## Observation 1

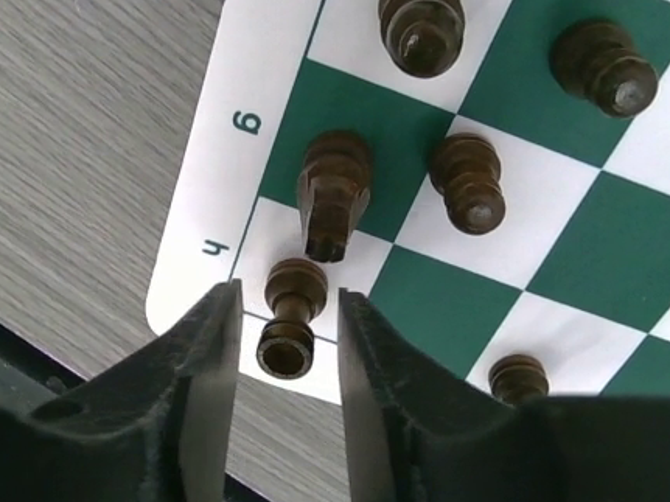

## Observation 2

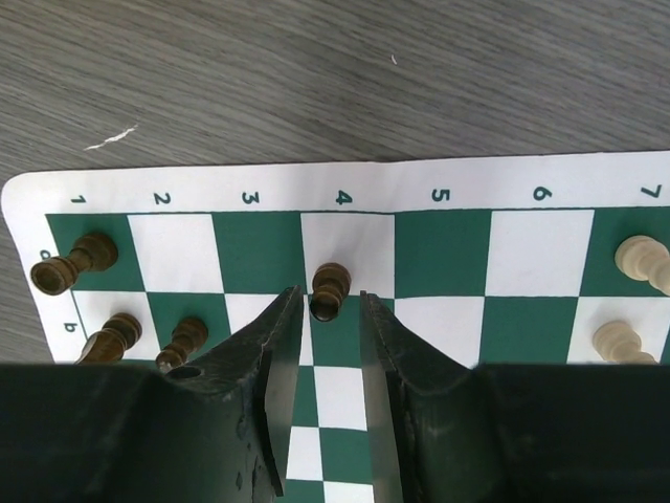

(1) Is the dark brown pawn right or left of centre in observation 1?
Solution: right
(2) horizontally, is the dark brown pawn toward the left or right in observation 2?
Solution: left
